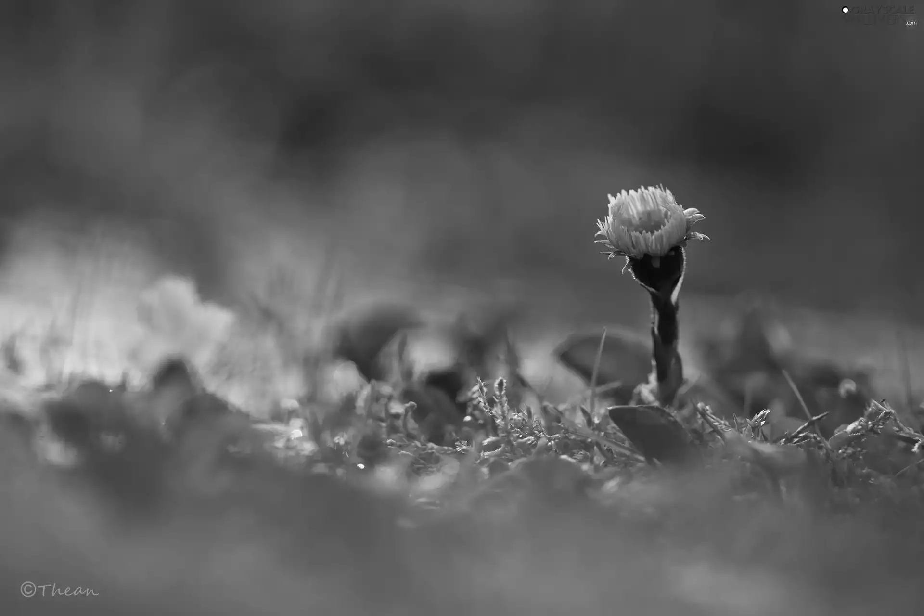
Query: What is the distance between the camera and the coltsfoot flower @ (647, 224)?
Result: Approx. 9.2 inches
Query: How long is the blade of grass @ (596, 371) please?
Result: Approx. 0.7 inches
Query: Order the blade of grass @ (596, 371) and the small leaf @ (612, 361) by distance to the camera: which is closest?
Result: The blade of grass
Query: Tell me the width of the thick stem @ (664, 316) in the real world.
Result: Approx. 0.2 inches
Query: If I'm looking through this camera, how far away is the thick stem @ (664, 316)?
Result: Approx. 9.8 inches
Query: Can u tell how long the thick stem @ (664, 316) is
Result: Approx. 1.2 inches
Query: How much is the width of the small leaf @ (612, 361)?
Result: Approx. 0.6 inches
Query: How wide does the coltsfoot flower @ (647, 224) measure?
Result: Approx. 0.8 inches
